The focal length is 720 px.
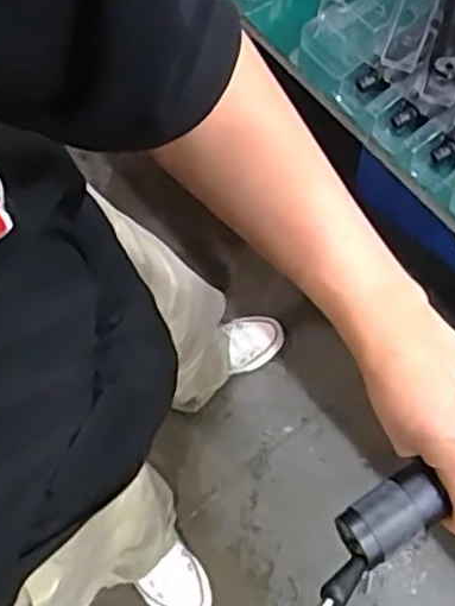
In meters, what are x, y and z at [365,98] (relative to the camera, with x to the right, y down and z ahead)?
(0.134, -0.199, 0.681)

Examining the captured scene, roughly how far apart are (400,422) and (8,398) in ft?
0.656

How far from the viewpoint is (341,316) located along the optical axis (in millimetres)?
387

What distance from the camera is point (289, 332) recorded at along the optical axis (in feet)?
4.346

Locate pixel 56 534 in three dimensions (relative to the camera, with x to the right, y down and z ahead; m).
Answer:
(-0.101, 0.138, 0.456)

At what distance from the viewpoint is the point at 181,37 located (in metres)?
0.304

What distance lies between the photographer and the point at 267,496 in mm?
1261

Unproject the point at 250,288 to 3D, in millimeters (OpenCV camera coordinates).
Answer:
(45, -29, 1345)

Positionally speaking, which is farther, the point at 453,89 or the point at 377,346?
the point at 453,89

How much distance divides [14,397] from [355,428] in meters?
1.012

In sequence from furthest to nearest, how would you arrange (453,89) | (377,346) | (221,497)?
(221,497), (453,89), (377,346)

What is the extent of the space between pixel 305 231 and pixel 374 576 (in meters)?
0.983

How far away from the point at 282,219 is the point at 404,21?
0.420 meters

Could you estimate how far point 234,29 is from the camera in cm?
33.1

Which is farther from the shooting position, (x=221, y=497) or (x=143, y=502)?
(x=221, y=497)

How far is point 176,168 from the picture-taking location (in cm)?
36.3

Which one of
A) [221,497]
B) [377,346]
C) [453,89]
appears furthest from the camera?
[221,497]

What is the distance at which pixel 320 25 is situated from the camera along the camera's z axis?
700 mm

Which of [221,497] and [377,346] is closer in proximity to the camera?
[377,346]

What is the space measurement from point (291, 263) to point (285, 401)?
0.953 meters

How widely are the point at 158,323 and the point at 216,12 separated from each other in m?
0.270

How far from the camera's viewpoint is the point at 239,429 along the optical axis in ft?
4.266

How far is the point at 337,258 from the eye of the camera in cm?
37.1
